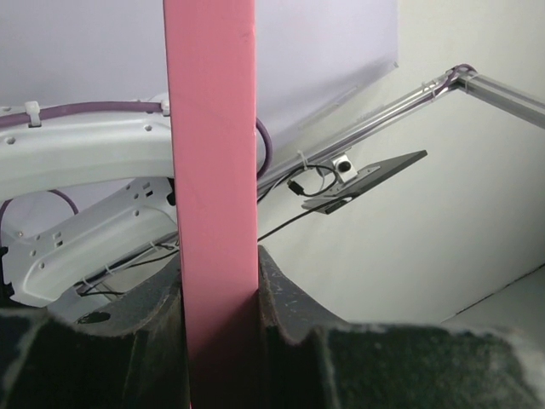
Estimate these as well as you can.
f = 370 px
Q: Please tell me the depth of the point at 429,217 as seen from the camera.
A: 1293 mm
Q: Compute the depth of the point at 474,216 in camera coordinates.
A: 1407 mm
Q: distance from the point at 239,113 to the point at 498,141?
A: 1322 mm
